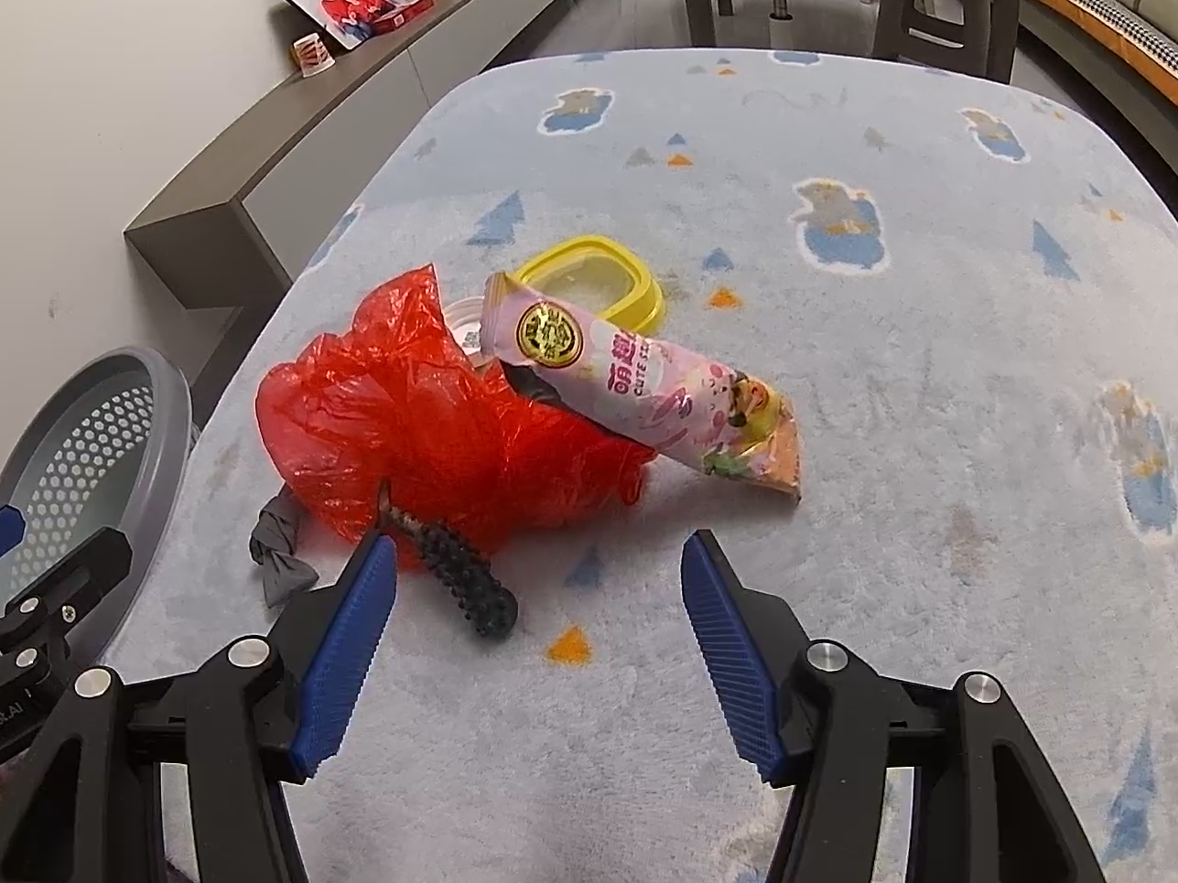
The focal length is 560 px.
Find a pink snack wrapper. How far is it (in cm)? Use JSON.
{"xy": [706, 414], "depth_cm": 17.6}
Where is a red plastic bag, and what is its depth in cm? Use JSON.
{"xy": [375, 403], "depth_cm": 20.9}
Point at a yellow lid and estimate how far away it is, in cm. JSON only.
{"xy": [593, 274], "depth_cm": 27.5}
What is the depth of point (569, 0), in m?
2.096
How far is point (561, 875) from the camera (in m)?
0.135
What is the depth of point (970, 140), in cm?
29.6
